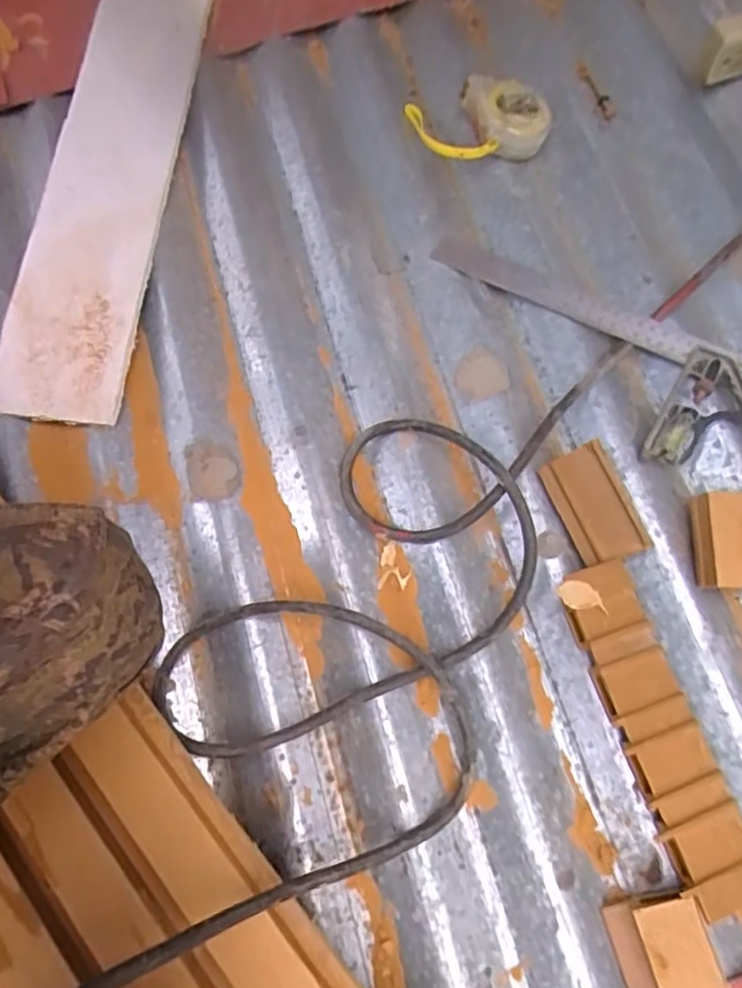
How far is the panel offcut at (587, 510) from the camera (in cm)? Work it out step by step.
Edges: (566, 453), (621, 559)
Real size ~ 8.7 cm
Apparent size = sqrt((621 - 566)**2 + (559 - 453)**2) = 119 px
Focal length ~ 650 px
Distance = focal length * real size / apparent size = 650 * 8.7 / 119 = 47.5 cm
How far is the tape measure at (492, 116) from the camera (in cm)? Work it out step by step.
Edges: (404, 113), (551, 115)
Real size ~ 12.9 cm
Apparent size = sqrt((551 - 404)**2 + (115 - 113)**2) = 147 px
Distance = focal length * real size / apparent size = 650 * 12.9 / 147 = 57.0 cm
